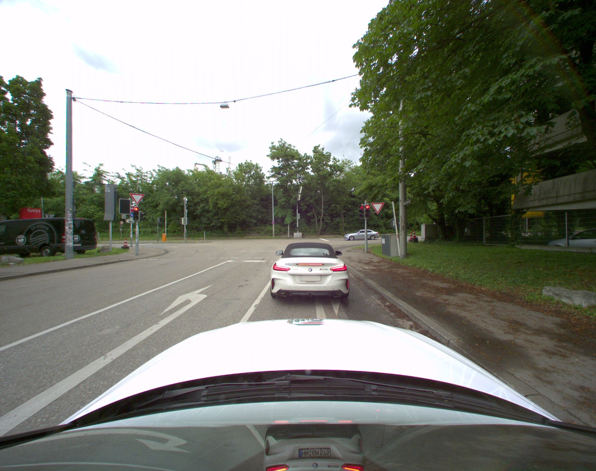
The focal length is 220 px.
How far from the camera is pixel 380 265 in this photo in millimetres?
9726

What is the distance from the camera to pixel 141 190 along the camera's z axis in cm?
4415

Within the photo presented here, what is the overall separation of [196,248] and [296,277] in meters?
19.8

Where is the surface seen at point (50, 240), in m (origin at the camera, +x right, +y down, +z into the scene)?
(-14.84, 0.36, 13.14)

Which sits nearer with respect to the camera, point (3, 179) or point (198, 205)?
point (3, 179)

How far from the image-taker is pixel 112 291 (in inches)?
234

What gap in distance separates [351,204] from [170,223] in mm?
34451

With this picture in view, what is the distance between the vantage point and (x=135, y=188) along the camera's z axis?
45.2 m

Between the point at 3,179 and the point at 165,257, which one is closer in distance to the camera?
the point at 165,257

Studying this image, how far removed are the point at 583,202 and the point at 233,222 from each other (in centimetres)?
3817

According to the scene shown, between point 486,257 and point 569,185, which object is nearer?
point 486,257

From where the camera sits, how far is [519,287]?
16.7 ft

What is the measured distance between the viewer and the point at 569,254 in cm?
864

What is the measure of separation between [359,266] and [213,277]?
6.00 m

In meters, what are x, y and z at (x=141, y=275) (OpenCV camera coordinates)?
(-6.04, 1.54, 8.36)

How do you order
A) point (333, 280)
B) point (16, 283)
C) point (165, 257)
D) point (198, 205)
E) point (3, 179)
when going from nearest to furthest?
point (333, 280) < point (16, 283) < point (165, 257) < point (3, 179) < point (198, 205)

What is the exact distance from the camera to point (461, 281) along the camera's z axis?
6.04 metres

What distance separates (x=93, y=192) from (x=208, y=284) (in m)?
56.4

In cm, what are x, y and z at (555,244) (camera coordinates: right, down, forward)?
(1214, 47, 1067)

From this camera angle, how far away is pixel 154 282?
280 inches

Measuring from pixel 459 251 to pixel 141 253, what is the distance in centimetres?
2029

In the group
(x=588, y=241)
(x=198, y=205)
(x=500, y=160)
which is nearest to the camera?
(x=500, y=160)

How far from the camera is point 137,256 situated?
14749 mm
